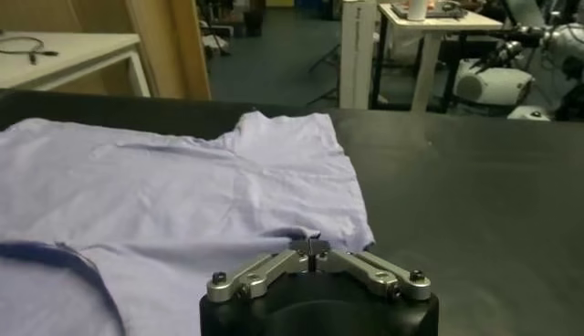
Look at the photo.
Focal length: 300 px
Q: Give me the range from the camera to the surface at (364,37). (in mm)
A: around 1075 millimeters
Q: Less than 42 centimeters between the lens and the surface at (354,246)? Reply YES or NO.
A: YES
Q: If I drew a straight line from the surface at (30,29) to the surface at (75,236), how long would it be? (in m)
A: around 2.473 meters
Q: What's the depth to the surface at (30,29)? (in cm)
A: around 195.9 centimeters
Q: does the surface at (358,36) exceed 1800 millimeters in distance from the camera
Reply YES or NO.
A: NO
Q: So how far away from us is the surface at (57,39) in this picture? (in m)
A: around 1.090 meters
